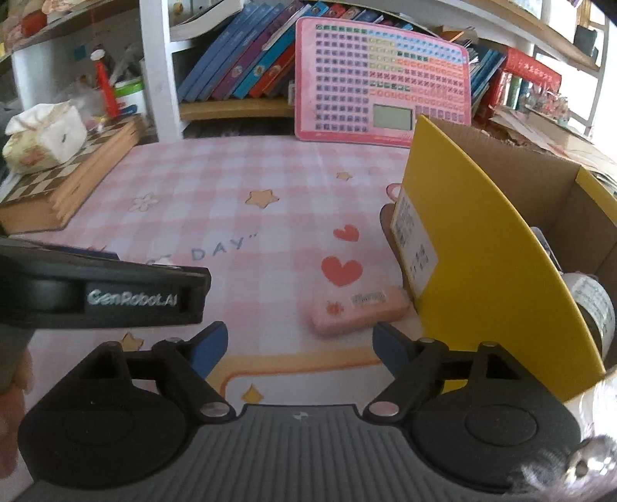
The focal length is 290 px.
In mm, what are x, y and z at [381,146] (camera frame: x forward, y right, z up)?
(423, 133, 177)

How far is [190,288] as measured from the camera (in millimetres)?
109

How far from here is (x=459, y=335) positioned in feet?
0.464

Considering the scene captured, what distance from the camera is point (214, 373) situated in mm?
167

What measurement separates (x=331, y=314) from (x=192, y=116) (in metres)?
0.428

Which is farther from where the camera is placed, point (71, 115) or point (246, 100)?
point (246, 100)

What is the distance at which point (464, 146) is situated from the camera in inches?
8.01

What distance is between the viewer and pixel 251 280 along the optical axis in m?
0.222

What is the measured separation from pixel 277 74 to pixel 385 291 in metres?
0.432

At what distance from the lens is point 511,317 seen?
0.319 feet

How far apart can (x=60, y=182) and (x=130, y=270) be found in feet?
0.992

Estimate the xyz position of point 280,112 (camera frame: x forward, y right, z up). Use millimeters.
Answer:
(433, -29, 238)

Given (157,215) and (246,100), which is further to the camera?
(246,100)

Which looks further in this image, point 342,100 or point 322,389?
point 342,100

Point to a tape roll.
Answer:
(589, 305)

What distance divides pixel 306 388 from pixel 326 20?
1.608 feet

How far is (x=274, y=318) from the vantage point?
19.9cm

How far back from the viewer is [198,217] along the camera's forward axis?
27.8cm
